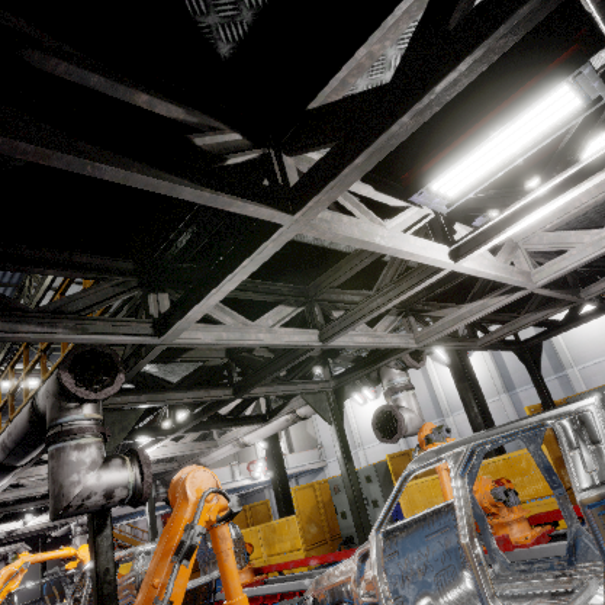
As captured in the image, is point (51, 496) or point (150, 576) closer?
point (150, 576)

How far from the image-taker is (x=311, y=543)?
1384cm

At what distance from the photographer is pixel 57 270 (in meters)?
4.03

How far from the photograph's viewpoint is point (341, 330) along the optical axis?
543 centimetres

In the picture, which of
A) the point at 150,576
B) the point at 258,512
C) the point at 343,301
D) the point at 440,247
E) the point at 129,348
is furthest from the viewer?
the point at 258,512

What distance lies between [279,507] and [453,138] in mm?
14899

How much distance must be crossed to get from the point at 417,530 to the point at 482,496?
2301 millimetres

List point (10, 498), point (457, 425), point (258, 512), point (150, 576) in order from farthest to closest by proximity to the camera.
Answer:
point (457, 425)
point (258, 512)
point (10, 498)
point (150, 576)

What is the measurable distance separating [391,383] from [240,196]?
17.7 feet

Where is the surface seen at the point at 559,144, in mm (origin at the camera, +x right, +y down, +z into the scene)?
(2296, -1412, 3908)

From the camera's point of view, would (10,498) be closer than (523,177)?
No

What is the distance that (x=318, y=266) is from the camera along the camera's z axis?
218 inches

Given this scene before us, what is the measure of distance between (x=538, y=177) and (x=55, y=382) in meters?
5.02

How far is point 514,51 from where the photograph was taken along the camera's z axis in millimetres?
3156

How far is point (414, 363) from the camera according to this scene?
23.9 feet

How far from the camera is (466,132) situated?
3519mm

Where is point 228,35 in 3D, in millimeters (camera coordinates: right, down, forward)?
(-404, -1509, 2643)

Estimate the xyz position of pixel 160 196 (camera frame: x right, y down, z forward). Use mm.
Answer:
(-1101, -842, 3775)

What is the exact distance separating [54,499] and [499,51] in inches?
198

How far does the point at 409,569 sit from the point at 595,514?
240 centimetres

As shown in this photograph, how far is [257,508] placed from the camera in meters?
17.7

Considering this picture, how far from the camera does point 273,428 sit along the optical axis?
9829mm
